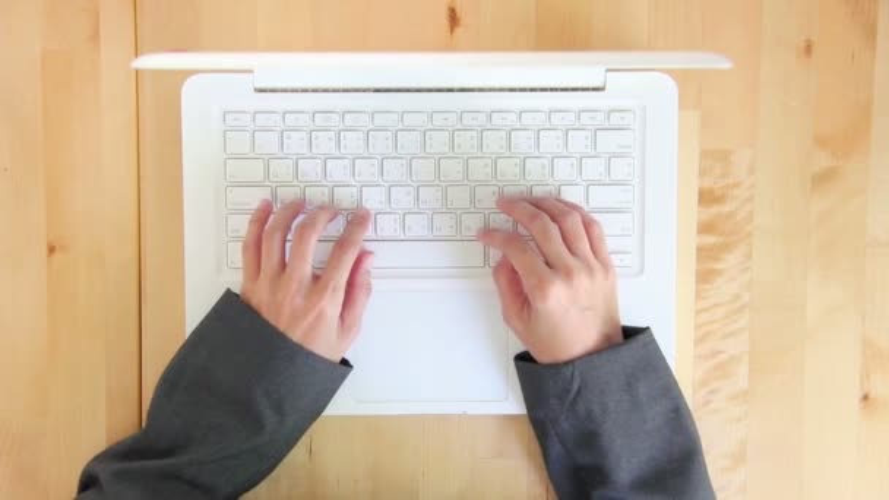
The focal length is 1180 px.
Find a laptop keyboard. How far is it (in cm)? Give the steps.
Location: (433, 176)
Edge pixels: (225, 173), (638, 176)
Size in the image = √((638 - 225)² + (176 - 173)²) = 413 px
Actual size ≈ 27.4 cm
Distance from the camera = focal length × actual size / size in the image = 1180 × 27.4 / 413 = 78.3 cm
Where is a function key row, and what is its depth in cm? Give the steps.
Location: (432, 119)
Edge pixels: (224, 119), (633, 119)
Size in the image = 633 - 224 = 409 px
Actual size ≈ 27.2 cm
Distance from the camera = focal length × actual size / size in the image = 1180 × 27.2 / 409 = 78.5 cm
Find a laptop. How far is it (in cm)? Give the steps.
Location: (432, 192)
Edge pixels: (186, 179), (673, 205)
Size in the image = √((673 - 186)² + (205 - 179)²) = 488 px
Actual size ≈ 32.5 cm
Distance from the camera = focal length × actual size / size in the image = 1180 × 32.5 / 488 = 78.6 cm
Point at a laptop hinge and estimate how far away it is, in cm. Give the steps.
Location: (429, 79)
Edge pixels: (253, 79), (604, 79)
Size in the image = 604 - 253 = 351 px
Actual size ≈ 23.3 cm
Distance from the camera = focal length × actual size / size in the image = 1180 × 23.3 / 351 = 78.3 cm
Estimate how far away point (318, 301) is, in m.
0.78
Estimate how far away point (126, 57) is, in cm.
79.5
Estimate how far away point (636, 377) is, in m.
0.78
